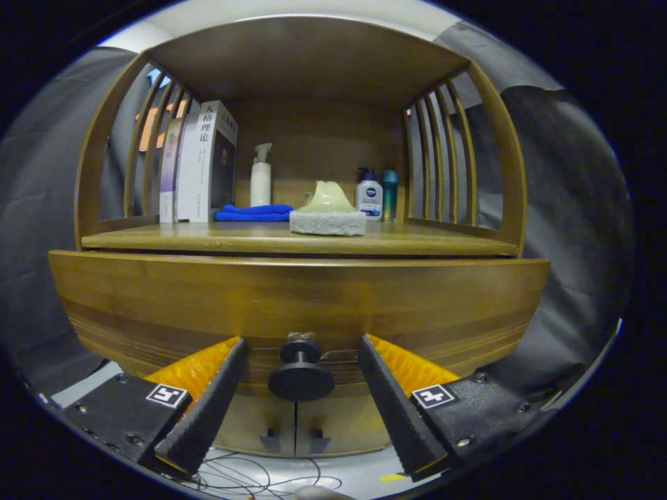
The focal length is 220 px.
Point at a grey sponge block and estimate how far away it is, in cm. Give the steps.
Location: (308, 223)
Edge pixels: (289, 222), (365, 223)
Apparent size = √((365 - 289)² + (223 - 222)²) = 76 px
Physical size ≈ 6.6 cm
Depth = focal length × physical size / apparent size = 220 × 6.6 / 76 = 19.1 cm
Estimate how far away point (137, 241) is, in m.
0.158
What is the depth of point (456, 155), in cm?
28.8
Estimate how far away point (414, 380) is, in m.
0.081
